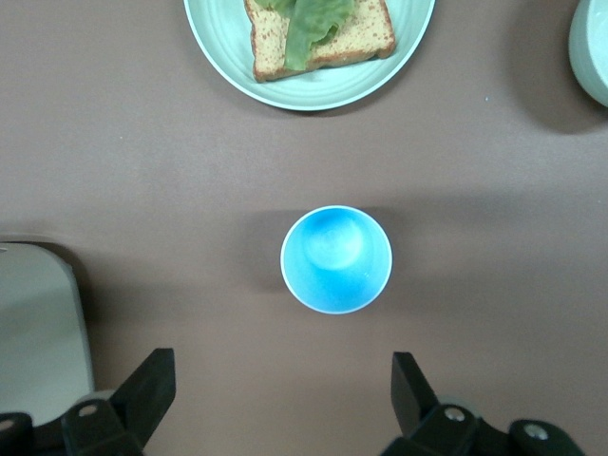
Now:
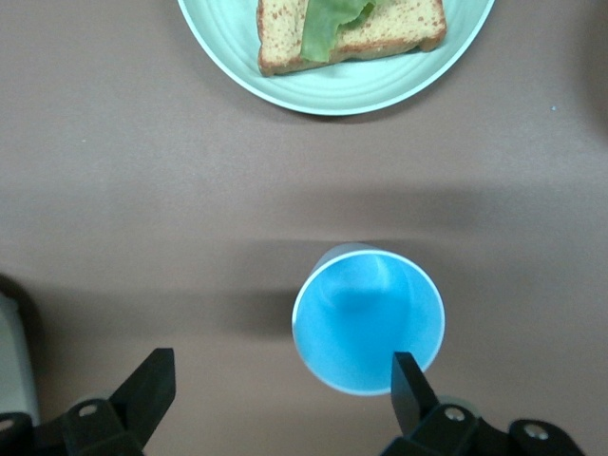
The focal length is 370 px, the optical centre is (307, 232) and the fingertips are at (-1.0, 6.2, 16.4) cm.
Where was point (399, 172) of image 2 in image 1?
[367, 153]
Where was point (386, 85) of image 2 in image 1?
[353, 85]
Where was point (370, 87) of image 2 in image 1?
[340, 88]
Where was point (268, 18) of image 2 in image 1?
[259, 39]
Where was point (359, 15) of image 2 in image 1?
[327, 34]
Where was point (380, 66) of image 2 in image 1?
[348, 71]
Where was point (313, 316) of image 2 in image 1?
[304, 271]
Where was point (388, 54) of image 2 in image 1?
[352, 62]
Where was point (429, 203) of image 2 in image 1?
[392, 178]
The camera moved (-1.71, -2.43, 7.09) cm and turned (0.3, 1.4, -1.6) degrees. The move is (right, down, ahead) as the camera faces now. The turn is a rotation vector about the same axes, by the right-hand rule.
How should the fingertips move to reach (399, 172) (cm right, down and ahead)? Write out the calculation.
In image 1: (367, 153)
Lens distortion: small
Without the rotation = (367, 153) rotated by (-0.3, -1.4, 1.6) degrees = (360, 157)
Disparity in x = 360 − 399 = -39 px
Pixels from centre = 360 − 307 = 53 px
Depth = (focal length × move right − pixels from centre × move ahead) / disparity = (370 × (-1.71) − 53 × 7.09) / (-39) = (-632.7 − 375.77) / (-39) = -1008.47 / (-39) = 25.9 cm
Right of the camera = (x − centre x) × depth / focal length = (399 − 307) × 25.9 / 370 = 6.4 cm
Down from the camera = (y − centre y) × depth / focal length = (172 − 232) × 25.9 / 370 = -4.2 cm
From the fingertips = (right, down, depth) − fingertips = (6.4, -4.2, 25.9) − (-1.0, 6.2, 16.4) = (7.4, -10.4, 9.5) cm
Between the fingers? no
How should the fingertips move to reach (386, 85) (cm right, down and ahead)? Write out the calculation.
In image 1: (353, 85)
Lens distortion: small
Without the rotation = (353, 85) rotated by (-0.3, -1.4, 1.6) degrees = (348, 89)
Disparity in x = 348 − 386 = -38 px
Pixels from centre = 348 − 307 = 41 px
Depth = (focal length × move right − pixels from centre × move ahead) / disparity = (370 × (-1.71) − 41 × 7.09) / (-38) = (-632.7 − 290.69) / (-38) = -923.39 / (-38) = 24.3 cm
Right of the camera = (x − centre x) × depth / focal length = (386 − 307) × 24.3 / 370 = 5.2 cm
Down from the camera = (y − centre y) × depth / focal length = (85 − 232) × 24.3 / 370 = -9.7 cm
From the fingertips = (right, down, depth) − fingertips = (5.2, -9.7, 24.3) − (-1.0, 6.2, 16.4) = (6.2, -15.9, 7.9) cm
Between the fingers? no
